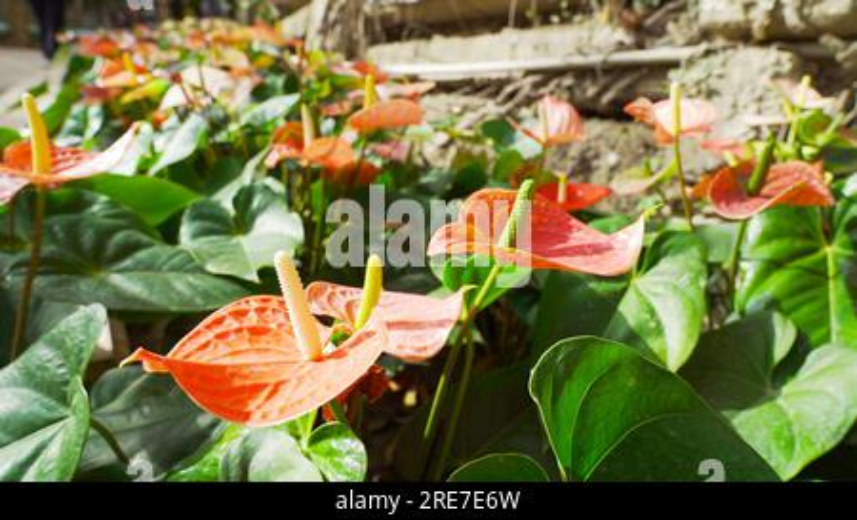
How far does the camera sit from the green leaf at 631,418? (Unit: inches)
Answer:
23.4 inches.
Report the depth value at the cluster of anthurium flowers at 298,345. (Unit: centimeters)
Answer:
55.7 centimeters.
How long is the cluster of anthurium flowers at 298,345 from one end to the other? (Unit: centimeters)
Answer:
16.5 centimeters.
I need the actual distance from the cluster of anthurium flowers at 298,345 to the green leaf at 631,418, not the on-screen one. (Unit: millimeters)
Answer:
182 millimeters.
